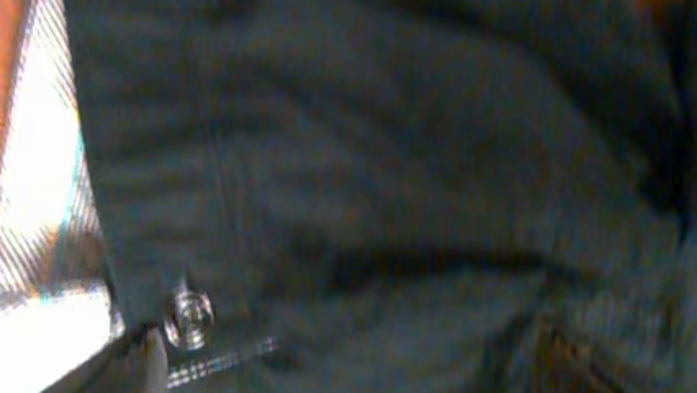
Relative to the camera, the point at column 504, row 210 sits at a depth of 9 in.
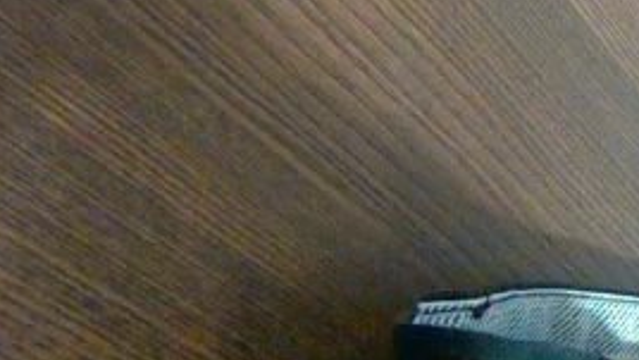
Relative to the camera, the point at column 342, row 282 sits at a depth of 7 in.
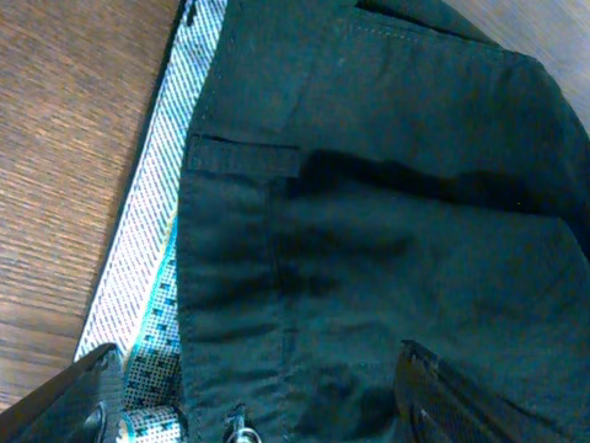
Relative to the camera, the point at column 255, row 298 sits at a depth of 7 in.
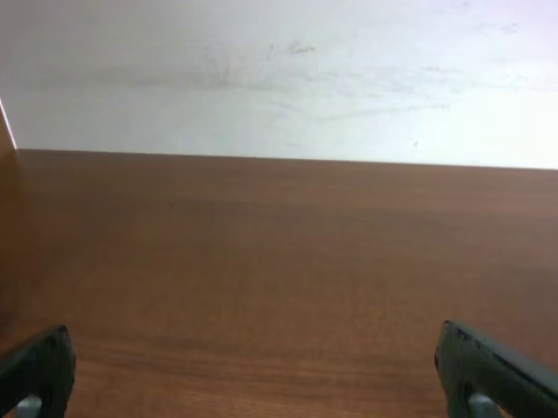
Relative to the camera, the point at column 166, row 334 sits at a depth of 12 in.
